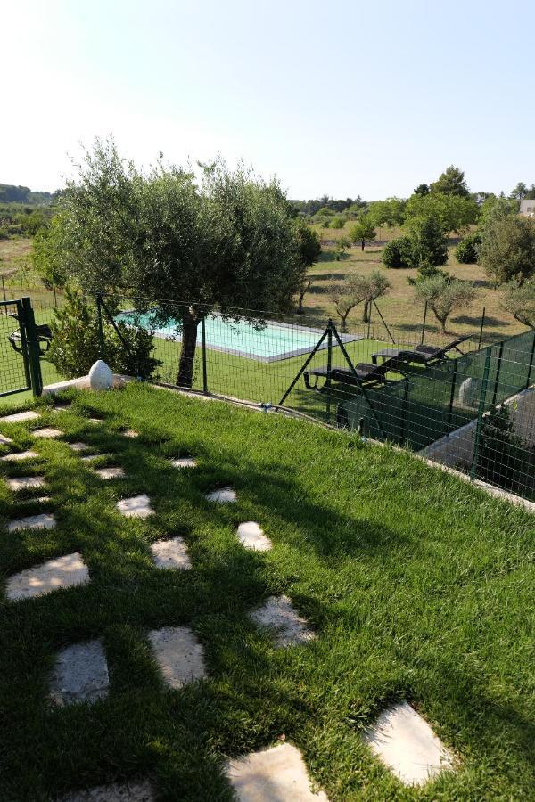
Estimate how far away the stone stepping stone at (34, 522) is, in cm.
396.1
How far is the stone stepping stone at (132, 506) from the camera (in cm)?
419.9
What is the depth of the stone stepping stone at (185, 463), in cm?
504.7
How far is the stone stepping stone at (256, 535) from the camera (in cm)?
387.4
